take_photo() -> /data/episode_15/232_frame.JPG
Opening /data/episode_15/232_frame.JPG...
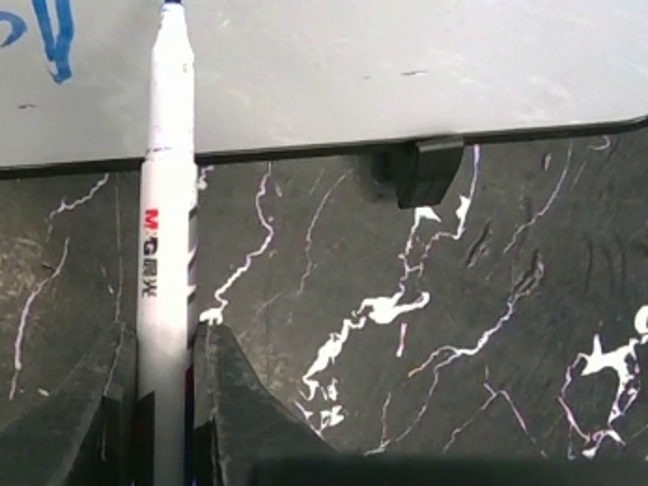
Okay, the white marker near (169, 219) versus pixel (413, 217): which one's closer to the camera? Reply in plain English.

When the white marker near (169, 219) and pixel (413, 217) are compared by distance to the camera, the closer is the white marker near (169, 219).

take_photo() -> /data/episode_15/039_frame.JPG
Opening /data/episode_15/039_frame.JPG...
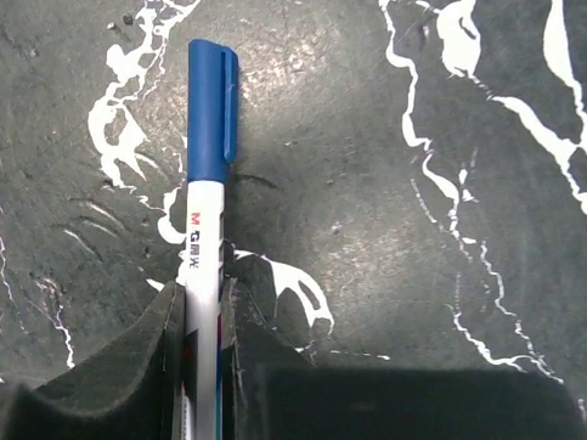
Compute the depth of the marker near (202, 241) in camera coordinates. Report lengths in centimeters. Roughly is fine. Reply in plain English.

Along the camera's viewing axis, the marker near (202, 241) is 14 centimeters out.

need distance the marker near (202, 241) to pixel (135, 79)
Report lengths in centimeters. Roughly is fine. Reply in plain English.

In the real scene, the marker near (202, 241) and pixel (135, 79) are separated by 6 centimeters, point to point.

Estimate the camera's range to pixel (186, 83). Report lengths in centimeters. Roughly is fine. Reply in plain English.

Pixel (186, 83) has a depth from the camera of 16 centimeters.

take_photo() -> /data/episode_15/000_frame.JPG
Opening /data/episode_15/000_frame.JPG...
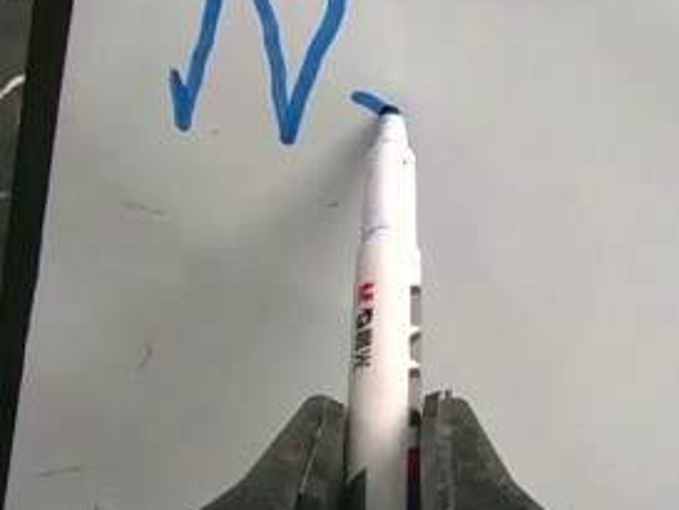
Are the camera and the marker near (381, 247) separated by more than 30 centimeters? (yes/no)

No

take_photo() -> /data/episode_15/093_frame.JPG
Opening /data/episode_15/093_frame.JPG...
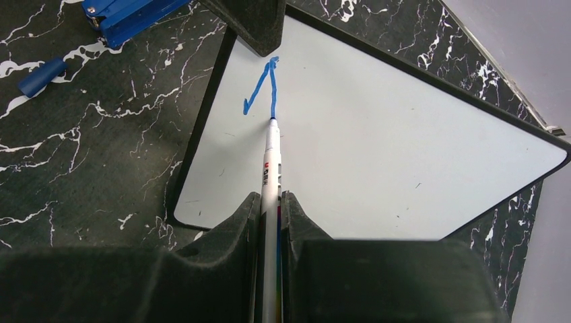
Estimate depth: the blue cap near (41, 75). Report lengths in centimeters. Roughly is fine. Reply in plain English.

The estimated depth of the blue cap near (41, 75) from the camera is 25 centimeters.

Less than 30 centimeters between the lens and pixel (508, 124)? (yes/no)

Yes

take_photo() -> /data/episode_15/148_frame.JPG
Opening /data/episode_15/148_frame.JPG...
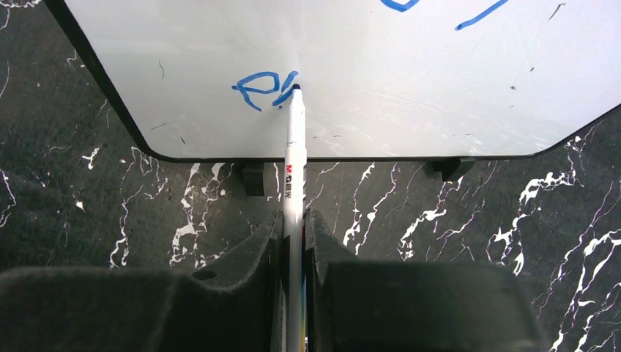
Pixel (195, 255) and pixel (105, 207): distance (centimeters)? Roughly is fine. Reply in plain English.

The Euclidean distance from pixel (195, 255) to pixel (105, 207) measures 7 centimeters.

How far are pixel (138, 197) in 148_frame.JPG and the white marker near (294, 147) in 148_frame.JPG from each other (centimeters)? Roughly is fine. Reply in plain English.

Taking depth into account, pixel (138, 197) in 148_frame.JPG and the white marker near (294, 147) in 148_frame.JPG are 15 centimeters apart.

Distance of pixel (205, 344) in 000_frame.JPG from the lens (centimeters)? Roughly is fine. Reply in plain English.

Pixel (205, 344) in 000_frame.JPG is at a depth of 23 centimeters.

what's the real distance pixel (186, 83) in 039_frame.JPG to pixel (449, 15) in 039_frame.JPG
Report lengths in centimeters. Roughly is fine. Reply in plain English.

The vector from pixel (186, 83) in 039_frame.JPG to pixel (449, 15) in 039_frame.JPG has a length of 8 centimeters.

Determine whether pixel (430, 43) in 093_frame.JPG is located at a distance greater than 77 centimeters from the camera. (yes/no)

No

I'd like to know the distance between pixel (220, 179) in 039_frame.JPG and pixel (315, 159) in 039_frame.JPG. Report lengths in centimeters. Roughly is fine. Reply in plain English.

The estimated distance from pixel (315, 159) in 039_frame.JPG to pixel (220, 179) in 039_frame.JPG is 3 centimeters.

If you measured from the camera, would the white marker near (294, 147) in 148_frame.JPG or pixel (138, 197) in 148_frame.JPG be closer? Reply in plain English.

When the white marker near (294, 147) in 148_frame.JPG and pixel (138, 197) in 148_frame.JPG are compared by distance to the camera, the closer is the white marker near (294, 147) in 148_frame.JPG.

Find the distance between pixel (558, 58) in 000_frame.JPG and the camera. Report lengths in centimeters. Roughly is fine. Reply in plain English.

Measured from the camera, pixel (558, 58) in 000_frame.JPG is 18 centimeters away.

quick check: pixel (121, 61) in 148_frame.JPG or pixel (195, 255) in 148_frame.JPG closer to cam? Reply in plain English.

Depth-wise, of pixel (121, 61) in 148_frame.JPG and pixel (195, 255) in 148_frame.JPG, the nearer is pixel (121, 61) in 148_frame.JPG.

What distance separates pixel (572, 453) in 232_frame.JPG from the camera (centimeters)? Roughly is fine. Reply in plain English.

Relative to the camera, pixel (572, 453) in 232_frame.JPG sits at a depth of 30 centimeters.

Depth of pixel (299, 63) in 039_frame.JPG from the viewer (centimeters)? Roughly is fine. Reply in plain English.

The estimated depth of pixel (299, 63) in 039_frame.JPG from the camera is 16 centimeters.

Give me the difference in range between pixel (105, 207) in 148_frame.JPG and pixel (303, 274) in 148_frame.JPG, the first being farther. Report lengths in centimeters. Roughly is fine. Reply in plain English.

Pixel (105, 207) in 148_frame.JPG is more remote from the camera than pixel (303, 274) in 148_frame.JPG by 10 centimeters.

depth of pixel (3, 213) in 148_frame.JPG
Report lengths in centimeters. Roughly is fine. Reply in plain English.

As far as I can tell, pixel (3, 213) in 148_frame.JPG is 21 centimeters from the camera.

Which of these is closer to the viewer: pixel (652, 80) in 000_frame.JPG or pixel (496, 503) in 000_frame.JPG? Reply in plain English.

Of pixel (652, 80) in 000_frame.JPG and pixel (496, 503) in 000_frame.JPG, the one in front from the camera's view is pixel (496, 503) in 000_frame.JPG.

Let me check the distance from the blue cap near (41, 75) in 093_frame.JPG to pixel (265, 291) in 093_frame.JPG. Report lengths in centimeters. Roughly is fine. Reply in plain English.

distance from the blue cap near (41, 75) in 093_frame.JPG to pixel (265, 291) in 093_frame.JPG is roughly 27 centimeters

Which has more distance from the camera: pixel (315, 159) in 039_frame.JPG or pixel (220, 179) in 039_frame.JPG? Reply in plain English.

For pixel (220, 179) in 039_frame.JPG versus pixel (315, 159) in 039_frame.JPG, the deeper object is pixel (315, 159) in 039_frame.JPG.

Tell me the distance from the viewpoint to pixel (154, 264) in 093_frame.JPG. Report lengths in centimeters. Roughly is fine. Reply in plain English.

Pixel (154, 264) in 093_frame.JPG sits 4 centimeters from the camera.

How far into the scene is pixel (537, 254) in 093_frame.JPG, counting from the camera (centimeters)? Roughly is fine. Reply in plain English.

From where the picture was taken, pixel (537, 254) in 093_frame.JPG is about 55 centimeters away.

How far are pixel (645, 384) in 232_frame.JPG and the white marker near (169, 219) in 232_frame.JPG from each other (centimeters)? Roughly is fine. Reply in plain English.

Measured in 3D, the distance from pixel (645, 384) in 232_frame.JPG to the white marker near (169, 219) in 232_frame.JPG is 22 centimeters.

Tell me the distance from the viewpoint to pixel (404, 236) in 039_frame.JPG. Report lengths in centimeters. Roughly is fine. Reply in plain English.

Pixel (404, 236) in 039_frame.JPG sits 17 centimeters from the camera.

